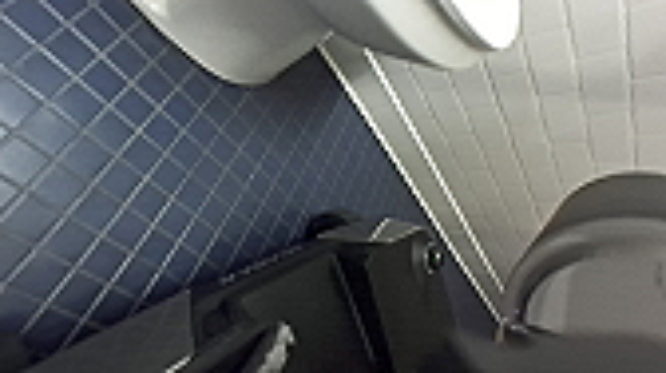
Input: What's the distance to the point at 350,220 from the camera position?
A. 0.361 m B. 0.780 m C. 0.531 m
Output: B. 0.780 m
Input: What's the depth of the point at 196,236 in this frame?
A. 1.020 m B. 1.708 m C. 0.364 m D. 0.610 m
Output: D. 0.610 m
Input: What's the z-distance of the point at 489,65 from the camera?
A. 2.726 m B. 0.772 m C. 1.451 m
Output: B. 0.772 m
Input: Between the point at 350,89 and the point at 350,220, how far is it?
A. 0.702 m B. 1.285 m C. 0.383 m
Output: C. 0.383 m
